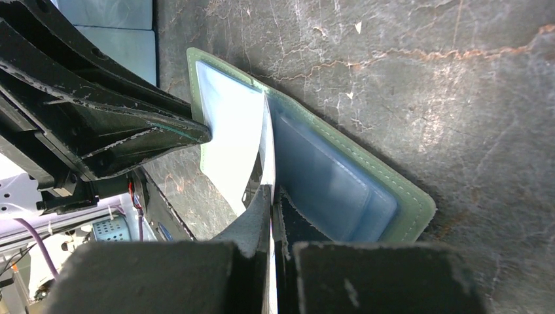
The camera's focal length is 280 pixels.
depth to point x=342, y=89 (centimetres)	11.1
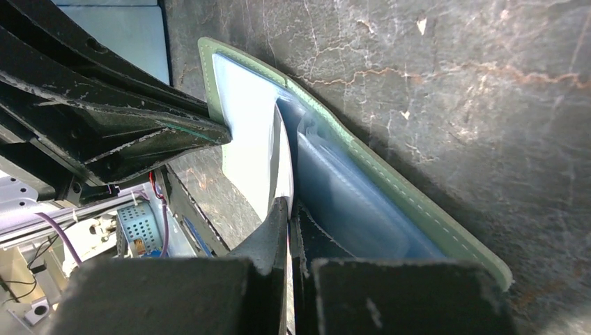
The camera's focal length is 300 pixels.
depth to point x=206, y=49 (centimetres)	16.0
